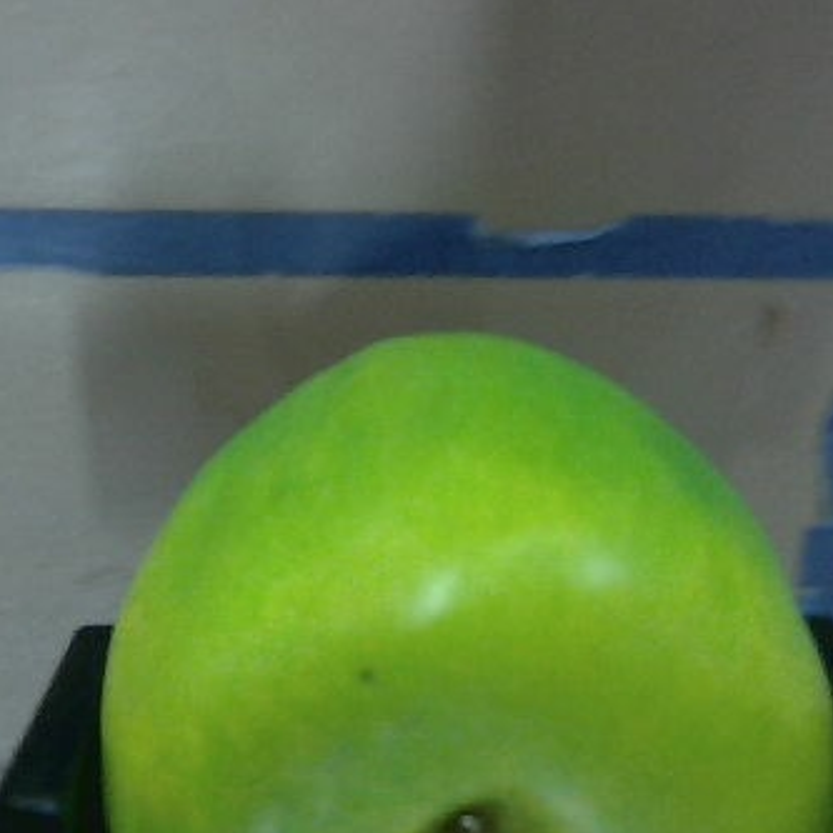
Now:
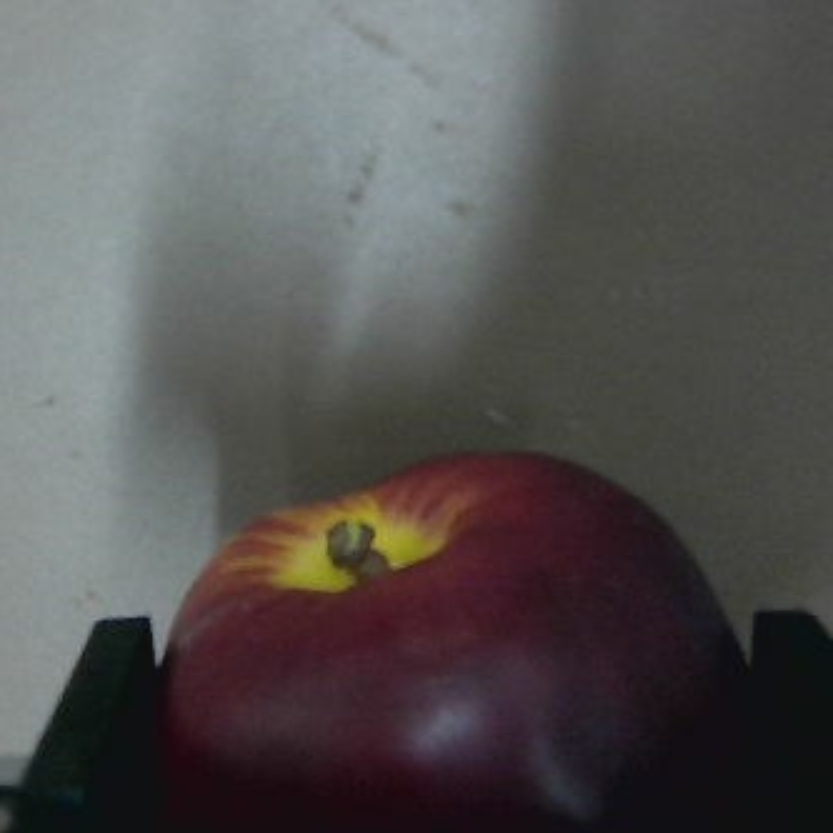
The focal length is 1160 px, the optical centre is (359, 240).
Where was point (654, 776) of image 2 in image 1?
out of view
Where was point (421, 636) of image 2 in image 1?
out of view
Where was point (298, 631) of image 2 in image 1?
out of view
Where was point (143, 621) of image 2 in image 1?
on the gripper
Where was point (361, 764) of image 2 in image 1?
out of view
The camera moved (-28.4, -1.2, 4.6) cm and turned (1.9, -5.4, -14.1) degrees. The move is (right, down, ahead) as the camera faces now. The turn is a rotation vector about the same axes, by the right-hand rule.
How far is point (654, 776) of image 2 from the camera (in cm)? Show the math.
In image 1: out of view, so can't triangulate
Depth by eye ≈ 14.0 cm
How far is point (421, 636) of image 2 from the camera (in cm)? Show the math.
In image 1: out of view, so can't triangulate
Depth by eye ≈ 14.4 cm
